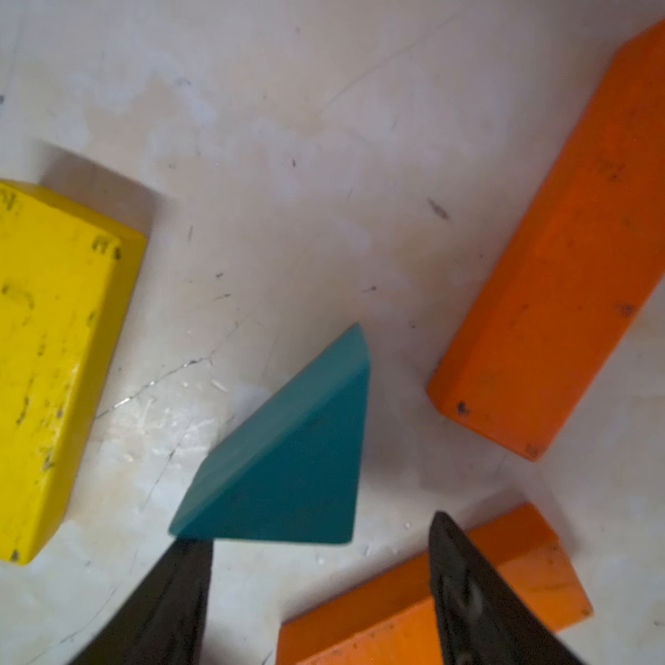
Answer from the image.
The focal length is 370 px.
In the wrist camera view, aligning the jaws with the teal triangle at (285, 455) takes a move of 6 millimeters to the left and 30 millimeters up.
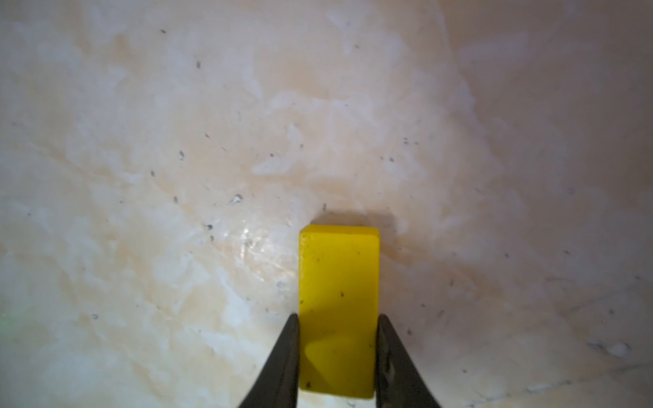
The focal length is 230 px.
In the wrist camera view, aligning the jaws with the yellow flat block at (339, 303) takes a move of 4 millimeters to the right and 15 millimeters up.
